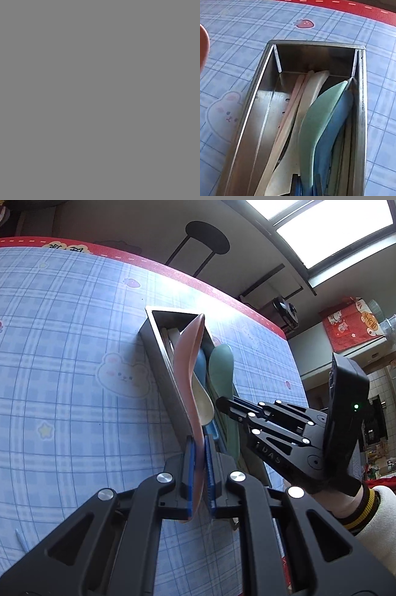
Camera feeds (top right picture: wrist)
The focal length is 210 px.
Q1. How much farther from the camera is the point at (246,121) than the point at (201,27)? A rough figure will do.
A1. Something like 5 centimeters.

Q2. what is distance between the point at (285,155) and the point at (264,152)
A rough figure will do.
A2. Roughly 2 centimeters in a straight line.

Q3. Using depth, how far is the point at (363,9) from the point at (257,102)? A rough figure will do.
A3. 25 centimeters or so.

